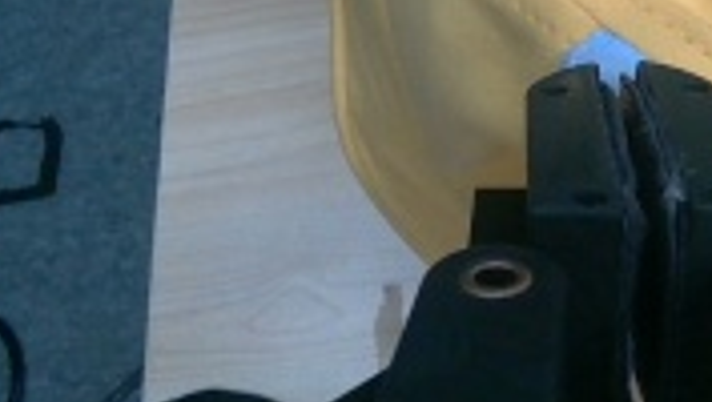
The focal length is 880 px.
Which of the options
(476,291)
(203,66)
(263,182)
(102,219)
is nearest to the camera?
(476,291)

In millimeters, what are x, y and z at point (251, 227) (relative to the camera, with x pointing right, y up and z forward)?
(-34, -8, 316)

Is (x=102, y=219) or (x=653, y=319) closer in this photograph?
(x=653, y=319)

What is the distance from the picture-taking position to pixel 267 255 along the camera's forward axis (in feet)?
1.02

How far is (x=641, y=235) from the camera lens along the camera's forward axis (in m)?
0.08

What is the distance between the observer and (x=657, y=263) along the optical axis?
0.266ft

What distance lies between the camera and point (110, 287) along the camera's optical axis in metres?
1.01

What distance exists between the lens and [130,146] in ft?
3.54

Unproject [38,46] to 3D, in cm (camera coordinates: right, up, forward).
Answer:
(-38.6, 19.6, 117.0)

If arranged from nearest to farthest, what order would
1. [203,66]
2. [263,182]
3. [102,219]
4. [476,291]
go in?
[476,291]
[263,182]
[203,66]
[102,219]

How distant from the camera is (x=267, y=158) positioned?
32.6cm

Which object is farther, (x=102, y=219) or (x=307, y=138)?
(x=102, y=219)

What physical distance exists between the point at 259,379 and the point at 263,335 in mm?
14

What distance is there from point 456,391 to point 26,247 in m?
1.05

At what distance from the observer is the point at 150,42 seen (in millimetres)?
1135

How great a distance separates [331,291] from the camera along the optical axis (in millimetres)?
299

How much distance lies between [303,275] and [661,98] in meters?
0.21

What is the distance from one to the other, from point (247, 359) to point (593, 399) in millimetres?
222

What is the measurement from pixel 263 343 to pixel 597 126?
218 mm

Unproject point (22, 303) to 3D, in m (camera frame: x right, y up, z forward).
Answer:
(-0.342, -0.104, 1.024)

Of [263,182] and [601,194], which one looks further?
[263,182]

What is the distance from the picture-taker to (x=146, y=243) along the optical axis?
3.350ft
